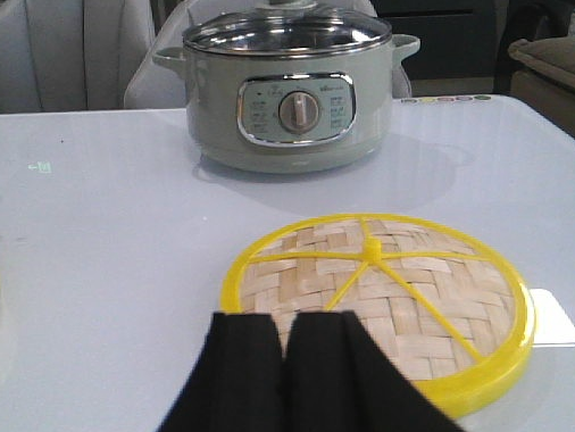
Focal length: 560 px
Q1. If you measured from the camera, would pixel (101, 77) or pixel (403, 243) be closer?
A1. pixel (403, 243)

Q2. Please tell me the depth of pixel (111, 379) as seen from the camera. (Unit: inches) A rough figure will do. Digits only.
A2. 14

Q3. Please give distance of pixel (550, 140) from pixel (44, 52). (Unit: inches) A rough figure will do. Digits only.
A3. 50

